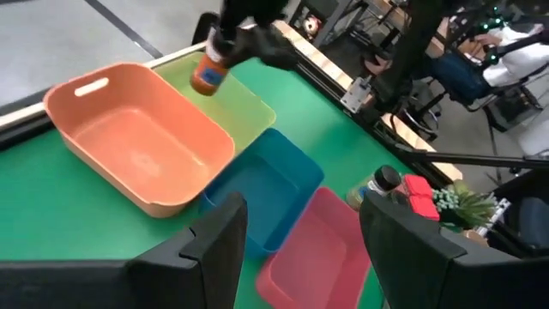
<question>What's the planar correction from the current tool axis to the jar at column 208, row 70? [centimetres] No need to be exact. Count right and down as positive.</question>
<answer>[-11, -4]</answer>
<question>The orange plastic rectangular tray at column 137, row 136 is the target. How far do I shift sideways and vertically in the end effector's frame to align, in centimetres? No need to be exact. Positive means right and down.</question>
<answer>[-22, 6]</answer>
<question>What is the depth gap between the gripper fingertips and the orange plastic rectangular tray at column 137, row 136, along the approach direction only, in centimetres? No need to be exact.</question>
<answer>31</answer>
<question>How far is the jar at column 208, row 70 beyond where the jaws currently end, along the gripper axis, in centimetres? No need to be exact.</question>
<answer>31</answer>
